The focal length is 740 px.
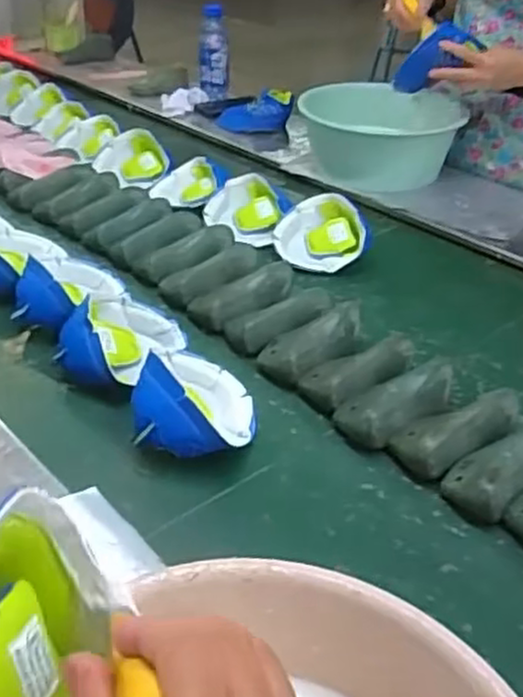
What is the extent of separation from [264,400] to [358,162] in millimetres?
663

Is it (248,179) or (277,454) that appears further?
(248,179)

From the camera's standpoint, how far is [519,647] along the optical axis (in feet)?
2.01

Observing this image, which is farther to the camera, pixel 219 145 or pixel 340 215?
pixel 219 145

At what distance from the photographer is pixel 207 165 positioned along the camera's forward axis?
1.34 metres

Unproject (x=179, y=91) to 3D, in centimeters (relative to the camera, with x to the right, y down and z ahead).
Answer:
(-20.0, -62.4, 177.9)

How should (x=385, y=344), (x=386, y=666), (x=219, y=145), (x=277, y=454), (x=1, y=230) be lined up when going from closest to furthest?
(x=386, y=666), (x=277, y=454), (x=385, y=344), (x=1, y=230), (x=219, y=145)

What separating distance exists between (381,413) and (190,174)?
2.372ft

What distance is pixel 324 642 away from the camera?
478mm

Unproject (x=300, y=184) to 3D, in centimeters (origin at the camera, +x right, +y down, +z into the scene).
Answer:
(7.8, -33.0, 147.8)

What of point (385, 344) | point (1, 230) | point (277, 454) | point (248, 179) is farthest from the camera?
point (248, 179)

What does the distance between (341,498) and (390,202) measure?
76.0 cm

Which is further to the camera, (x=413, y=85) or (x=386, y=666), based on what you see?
(x=413, y=85)

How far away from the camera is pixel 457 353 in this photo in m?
0.96

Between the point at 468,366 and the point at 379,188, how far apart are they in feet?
1.75

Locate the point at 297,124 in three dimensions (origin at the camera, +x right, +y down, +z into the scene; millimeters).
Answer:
(80, -498, 1632)

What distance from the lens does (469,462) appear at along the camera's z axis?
759 millimetres

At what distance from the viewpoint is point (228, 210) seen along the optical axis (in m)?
1.21

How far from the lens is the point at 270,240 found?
3.917 ft

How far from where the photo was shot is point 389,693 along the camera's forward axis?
46.0cm

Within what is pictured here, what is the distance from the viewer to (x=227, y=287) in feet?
3.29

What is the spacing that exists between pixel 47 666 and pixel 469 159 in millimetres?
1328

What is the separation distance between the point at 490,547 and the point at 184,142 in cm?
127.8
